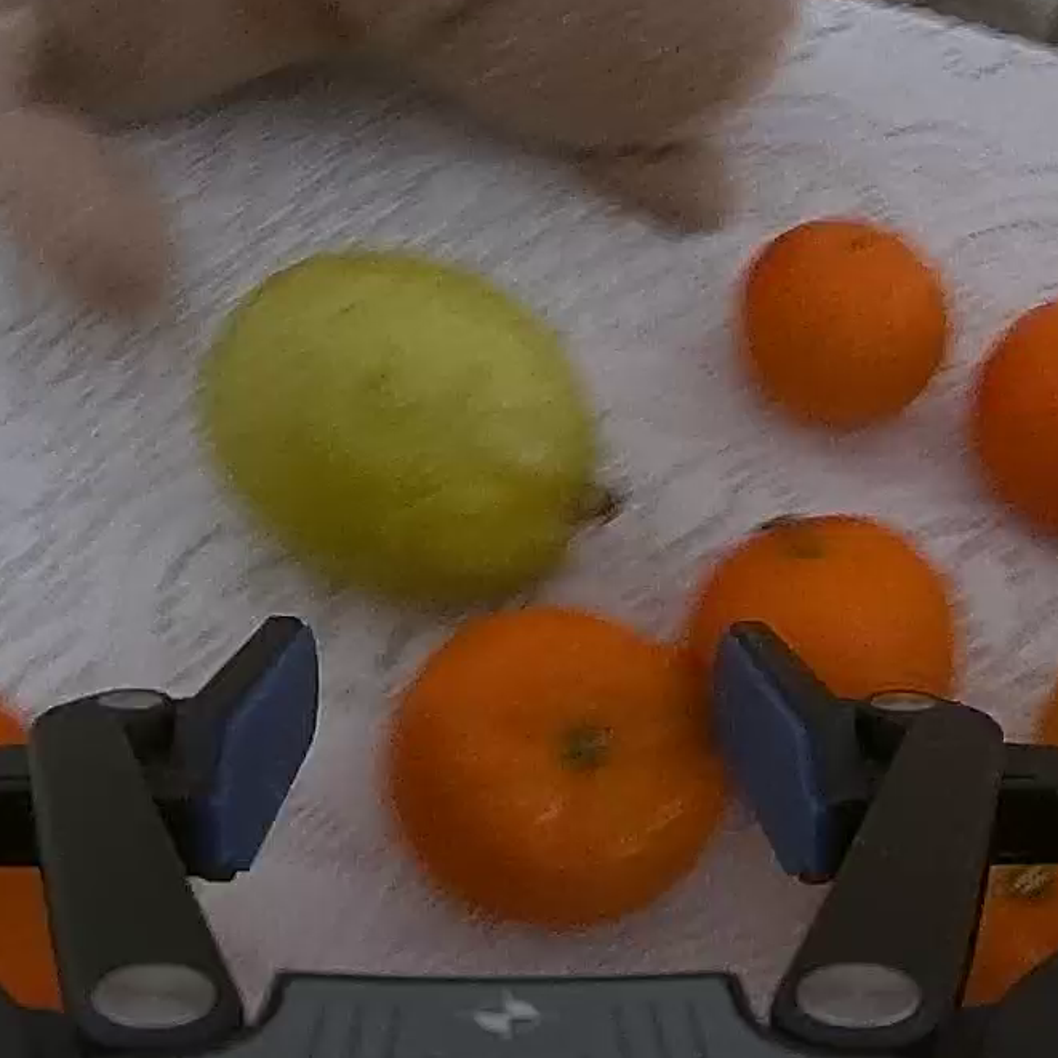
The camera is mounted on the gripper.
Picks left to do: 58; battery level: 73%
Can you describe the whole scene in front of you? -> Several orange citrus fruits and one bigger yellow-green fruit are spread over a whitish surface with a streaky texture. A blurry, soft-looking tan object sits along the top of the view. My black gripper, with blue pads on its fingers, is open around one of the orange fruits.
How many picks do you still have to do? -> I have 58 picks left to do.
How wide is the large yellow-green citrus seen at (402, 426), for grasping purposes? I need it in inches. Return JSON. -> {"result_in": 2.7}
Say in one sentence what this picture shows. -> It shows an open robot gripper over a pale surface scattered with orange fruits and a yellow-green one, with something tan and fuzzy behind them.
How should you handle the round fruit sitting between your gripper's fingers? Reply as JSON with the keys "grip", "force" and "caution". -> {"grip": "close both fingers evenly around the middle of the fruit", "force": "gentle but firm enough to stop it slipping", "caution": "avoid squeezing hard, as the skin can bruise or split, and watch for the neighbouring fruit by the right finger"}
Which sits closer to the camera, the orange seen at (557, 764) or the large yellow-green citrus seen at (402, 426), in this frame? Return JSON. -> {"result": "orange"}
